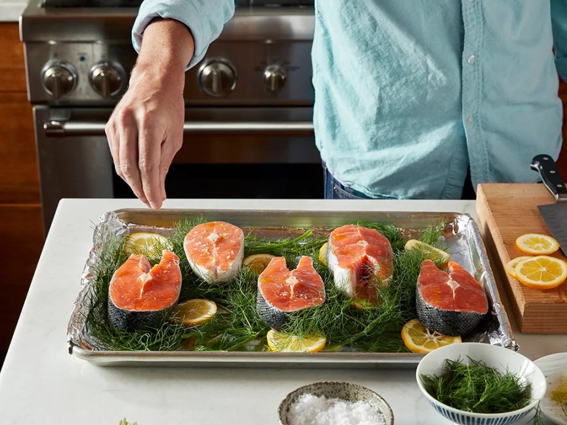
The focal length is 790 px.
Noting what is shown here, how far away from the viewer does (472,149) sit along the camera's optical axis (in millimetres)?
1420

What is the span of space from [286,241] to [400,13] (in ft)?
1.46

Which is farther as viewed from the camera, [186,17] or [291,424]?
[186,17]

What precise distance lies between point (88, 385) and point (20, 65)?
4.36 feet

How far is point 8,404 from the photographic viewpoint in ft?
3.02

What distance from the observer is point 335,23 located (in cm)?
141

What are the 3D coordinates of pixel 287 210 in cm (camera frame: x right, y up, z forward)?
(1, 0, 130)

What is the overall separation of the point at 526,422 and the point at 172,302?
46cm

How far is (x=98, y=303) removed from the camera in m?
1.06

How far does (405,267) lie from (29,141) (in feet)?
4.51

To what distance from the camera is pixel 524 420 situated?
0.90 m

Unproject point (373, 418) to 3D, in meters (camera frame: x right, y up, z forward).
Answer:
(0.10, -0.22, 0.84)

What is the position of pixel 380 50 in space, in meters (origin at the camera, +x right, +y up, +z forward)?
(0.17, 0.28, 1.39)

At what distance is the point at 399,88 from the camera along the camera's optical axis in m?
1.40

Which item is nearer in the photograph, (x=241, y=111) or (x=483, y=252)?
(x=483, y=252)

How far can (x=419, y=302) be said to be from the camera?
1044 mm

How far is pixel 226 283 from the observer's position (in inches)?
44.3

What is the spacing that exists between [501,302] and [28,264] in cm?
163

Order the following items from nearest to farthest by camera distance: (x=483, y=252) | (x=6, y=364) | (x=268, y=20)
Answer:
(x=6, y=364) < (x=483, y=252) < (x=268, y=20)

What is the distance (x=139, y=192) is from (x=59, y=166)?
1.18 metres

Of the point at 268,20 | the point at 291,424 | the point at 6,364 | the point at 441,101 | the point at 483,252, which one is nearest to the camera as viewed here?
the point at 291,424

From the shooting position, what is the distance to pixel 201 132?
6.81 feet

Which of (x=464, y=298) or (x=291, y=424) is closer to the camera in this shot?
(x=291, y=424)
